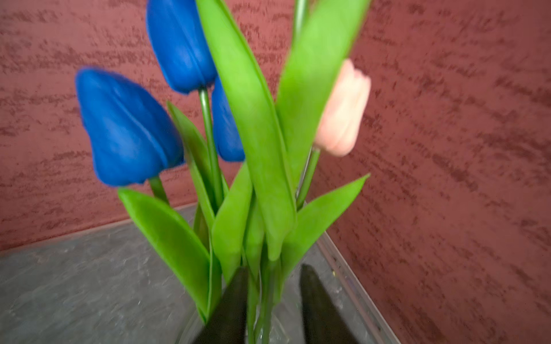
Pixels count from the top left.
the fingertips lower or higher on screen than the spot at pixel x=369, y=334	higher
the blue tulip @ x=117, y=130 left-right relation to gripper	left
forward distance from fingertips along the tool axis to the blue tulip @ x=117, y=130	0.3 in
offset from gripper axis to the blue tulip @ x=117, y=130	2.3 in left, then 2.7 in up
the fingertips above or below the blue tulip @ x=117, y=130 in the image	below
